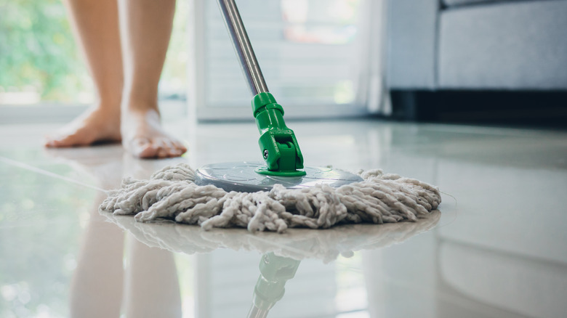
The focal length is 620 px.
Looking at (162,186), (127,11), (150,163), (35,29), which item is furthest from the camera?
(35,29)

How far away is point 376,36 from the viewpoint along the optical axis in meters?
2.67

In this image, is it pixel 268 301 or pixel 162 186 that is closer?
pixel 268 301

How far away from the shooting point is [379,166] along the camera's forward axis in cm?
109

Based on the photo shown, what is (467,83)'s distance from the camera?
2219 millimetres

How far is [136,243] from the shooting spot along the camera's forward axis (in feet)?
1.83

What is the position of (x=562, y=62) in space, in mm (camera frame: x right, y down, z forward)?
(849, -296, 1893)

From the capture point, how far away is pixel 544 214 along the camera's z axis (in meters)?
0.70

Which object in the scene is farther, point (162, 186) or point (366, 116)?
point (366, 116)

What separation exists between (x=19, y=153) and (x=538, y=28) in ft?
5.10

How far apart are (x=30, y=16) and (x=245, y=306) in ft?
8.32

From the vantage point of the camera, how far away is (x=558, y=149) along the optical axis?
144cm

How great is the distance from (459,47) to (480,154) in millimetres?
990

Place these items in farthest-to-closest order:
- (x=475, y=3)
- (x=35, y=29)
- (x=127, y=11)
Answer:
1. (x=35, y=29)
2. (x=475, y=3)
3. (x=127, y=11)

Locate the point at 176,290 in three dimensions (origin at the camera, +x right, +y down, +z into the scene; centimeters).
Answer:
(-8, 9, 44)

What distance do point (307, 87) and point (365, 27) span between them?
367 mm

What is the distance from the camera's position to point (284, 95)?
273 centimetres

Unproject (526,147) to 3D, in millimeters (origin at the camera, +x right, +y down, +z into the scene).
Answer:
(588, -29, 1502)

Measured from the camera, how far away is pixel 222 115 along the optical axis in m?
2.50

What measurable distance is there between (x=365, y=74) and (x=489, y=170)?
1.68m

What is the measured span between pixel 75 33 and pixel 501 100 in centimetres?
226

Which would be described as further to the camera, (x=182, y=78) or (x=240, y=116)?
(x=182, y=78)

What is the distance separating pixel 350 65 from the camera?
280 cm
